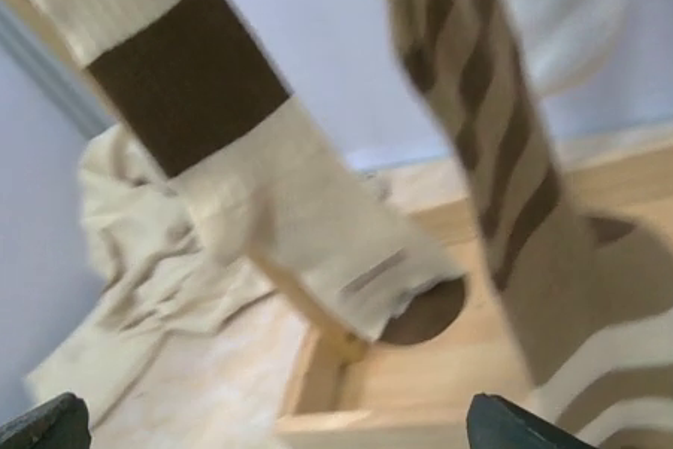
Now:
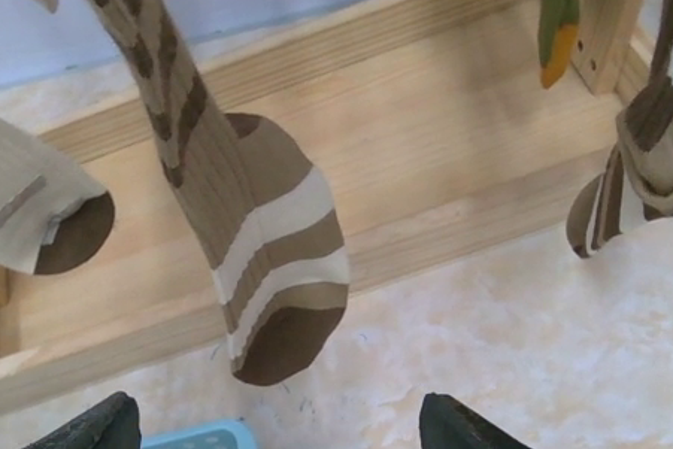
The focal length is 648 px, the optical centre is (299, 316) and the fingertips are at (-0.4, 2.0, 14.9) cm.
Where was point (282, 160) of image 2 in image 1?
[653, 277]
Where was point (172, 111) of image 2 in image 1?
[505, 208]
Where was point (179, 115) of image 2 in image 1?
[517, 213]
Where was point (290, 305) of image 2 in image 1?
[638, 447]
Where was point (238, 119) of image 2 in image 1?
[602, 224]
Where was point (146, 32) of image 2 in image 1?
[484, 123]
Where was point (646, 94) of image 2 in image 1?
out of view
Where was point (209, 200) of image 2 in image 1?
[541, 310]
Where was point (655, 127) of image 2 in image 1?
out of view
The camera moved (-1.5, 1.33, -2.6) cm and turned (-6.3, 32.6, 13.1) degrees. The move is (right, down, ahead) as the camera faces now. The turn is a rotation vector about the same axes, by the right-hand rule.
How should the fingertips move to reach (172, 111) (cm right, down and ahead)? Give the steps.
Same point in image 1: (505, 208)
Lens distortion: small
Without the rotation = (505, 208) rotated by (6.3, -32.6, -13.1) degrees = (89, 131)
Shift in x = 89 − 172 = -83 px
Pixels from centre = 89 − 299 = -210 px
Depth = (focal length × move right − pixels from centre × move ahead) ÷ shift = (648 × (-1.5) − (-210) × (-2.6)) ÷ (-83) = (-972 − 546) ÷ (-83) = -1518 ÷ (-83) = 18.3 cm
Right of the camera = (x − centre x) × depth ÷ focal length = (172 − 299) × 18.3 ÷ 648 = -3.6 cm
Down from the camera = (y − centre y) × depth ÷ focal length = (111 − 316) × 18.3 ÷ 648 = -5.8 cm
From the fingertips = (right, down, depth) − fingertips = (-3.6, -5.8, 18.3) − (-0.4, 2.0, 14.9) = (-3.2, -7.8, 3.4) cm
If I closed now, would that point be between the fingertips? no
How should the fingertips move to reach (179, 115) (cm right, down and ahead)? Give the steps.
Same point in image 1: (517, 213)
Lens distortion: small
Without the rotation = (517, 213) rotated by (6.3, -32.6, -13.1) degrees = (102, 135)
Shift in x = 102 − 179 = -77 px
Pixels from centre = 102 − 299 = -197 px
Depth = (focal length × move right − pixels from centre × move ahead) ÷ shift = (648 × (-1.5) − (-197) × (-2.6)) ÷ (-77) = (-972 − 512.2) ÷ (-77) = -1484.2 ÷ (-77) = 19.3 cm
Right of the camera = (x − centre x) × depth ÷ focal length = (179 − 299) × 19.3 ÷ 648 = -3.6 cm
Down from the camera = (y − centre y) × depth ÷ focal length = (115 − 316) × 19.3 ÷ 648 = -6.0 cm
From the fingertips = (right, down, depth) − fingertips = (-3.6, -6.0, 19.3) − (-0.4, 2.0, 14.9) = (-3.2, -8.0, 4.4) cm
If I closed now, would that point be between the fingertips? no
